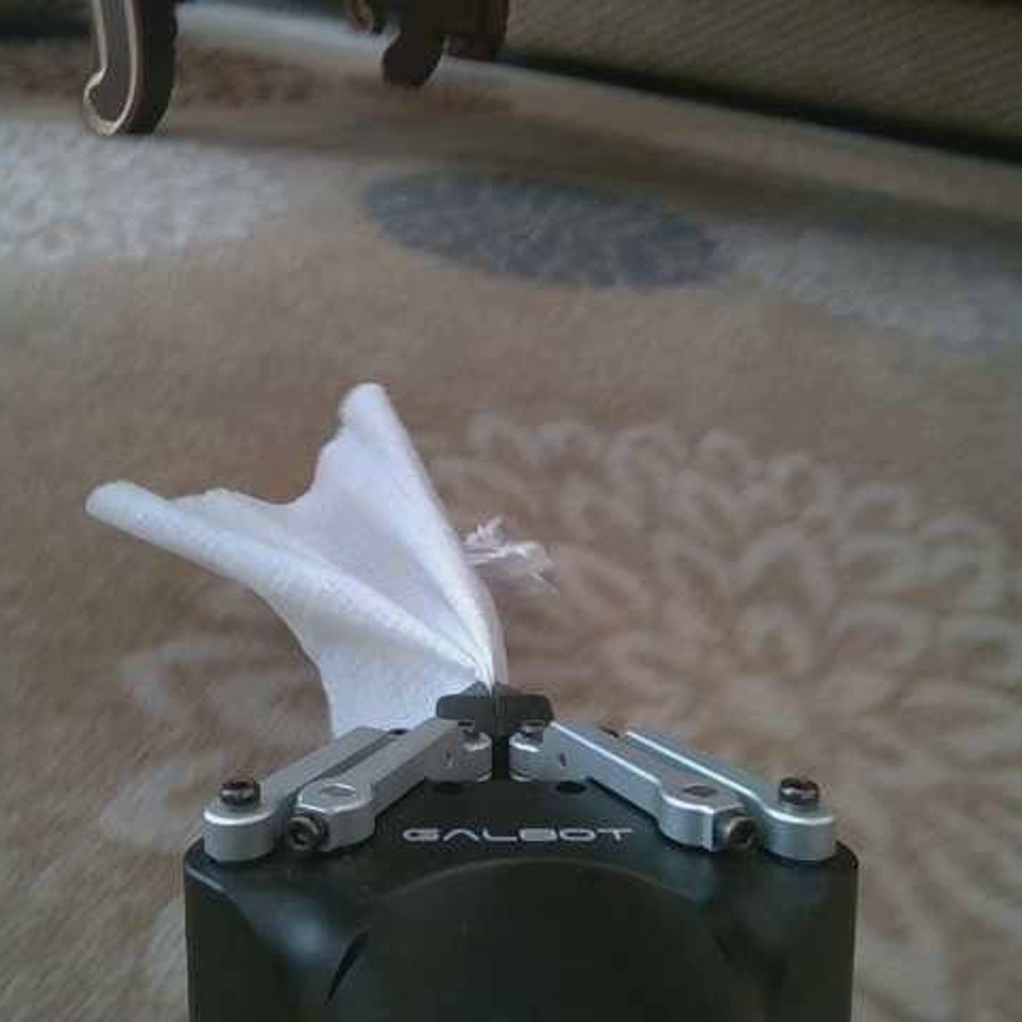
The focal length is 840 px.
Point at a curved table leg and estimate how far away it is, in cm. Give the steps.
Pixel: (128, 90)
Opposite edges: (96, 65), (173, 70)
Apparent size = √((173 − 96)² + (70 − 65)²) = 77 px
Actual size ≈ 7.9 cm
Depth = focal length × actual size / apparent size = 840 × 7.9 / 77 = 86.2 cm
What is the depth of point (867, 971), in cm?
23.0
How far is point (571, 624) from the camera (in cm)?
33.6
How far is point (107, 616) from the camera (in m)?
0.309
